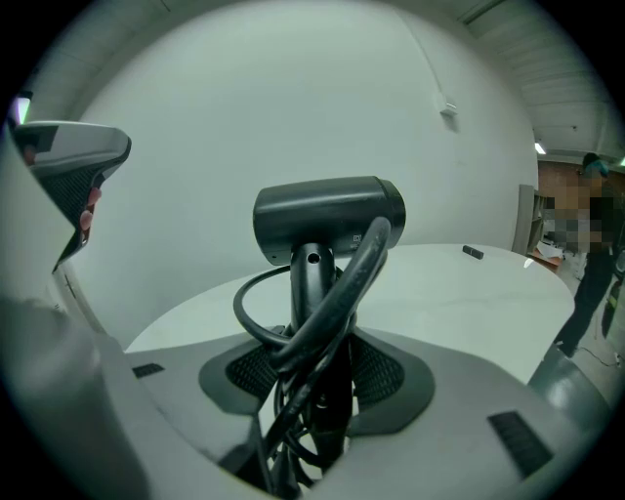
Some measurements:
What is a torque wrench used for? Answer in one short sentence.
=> It tightens bolts or nuts to a set torque.
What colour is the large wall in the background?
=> The large wall is white.
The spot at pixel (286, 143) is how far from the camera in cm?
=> 39.7
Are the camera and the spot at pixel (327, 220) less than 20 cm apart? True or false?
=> true
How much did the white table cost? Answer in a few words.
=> Can't tell from the photo.
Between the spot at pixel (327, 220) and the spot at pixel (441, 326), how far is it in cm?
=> 26.4
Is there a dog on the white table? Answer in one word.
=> No
